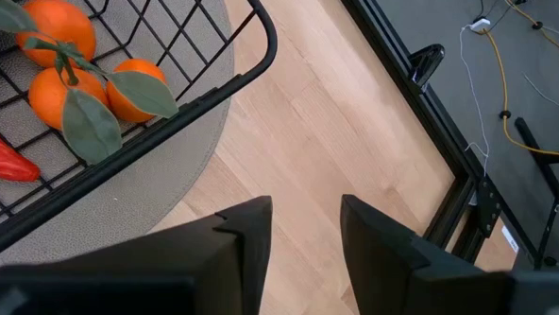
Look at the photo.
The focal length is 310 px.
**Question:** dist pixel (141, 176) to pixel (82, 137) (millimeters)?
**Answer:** About 62 mm apart.

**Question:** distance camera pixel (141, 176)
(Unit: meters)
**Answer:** About 0.245 m.

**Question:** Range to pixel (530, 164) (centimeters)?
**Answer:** I'd say 211.3 cm.

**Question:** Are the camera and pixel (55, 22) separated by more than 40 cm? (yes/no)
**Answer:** No.

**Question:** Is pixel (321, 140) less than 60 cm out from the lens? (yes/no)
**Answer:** Yes.

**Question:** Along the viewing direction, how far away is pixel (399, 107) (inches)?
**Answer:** About 16.5 in.

